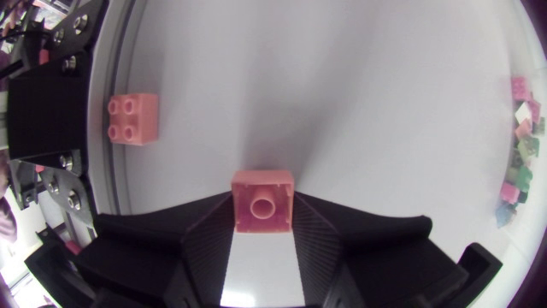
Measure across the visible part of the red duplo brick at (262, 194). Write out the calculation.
Actual size ≈ 3.6 cm
Edges: (262, 170), (262, 233)
Size in the image = 233 - 170 = 63 px
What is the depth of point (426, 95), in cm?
10.4
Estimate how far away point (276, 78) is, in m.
0.110
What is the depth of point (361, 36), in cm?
10.2
